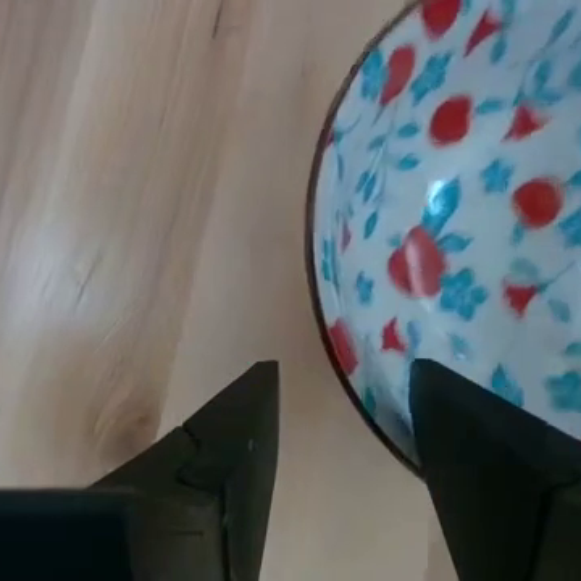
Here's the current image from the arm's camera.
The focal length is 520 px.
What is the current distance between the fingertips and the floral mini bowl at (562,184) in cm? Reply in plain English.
Close to 9.4 centimetres.
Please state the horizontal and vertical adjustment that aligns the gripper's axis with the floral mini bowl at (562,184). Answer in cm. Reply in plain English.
It's 6.6 centimetres to the right and 3.4 centimetres up.
